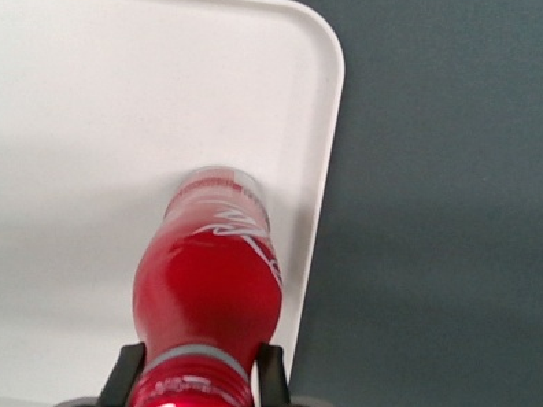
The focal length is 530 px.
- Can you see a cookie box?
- No.
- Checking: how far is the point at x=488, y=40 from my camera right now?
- Around 0.283 meters.
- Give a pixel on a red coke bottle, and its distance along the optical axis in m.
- x=204, y=274, 0.164 meters
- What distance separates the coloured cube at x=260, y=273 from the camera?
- Not in the image.
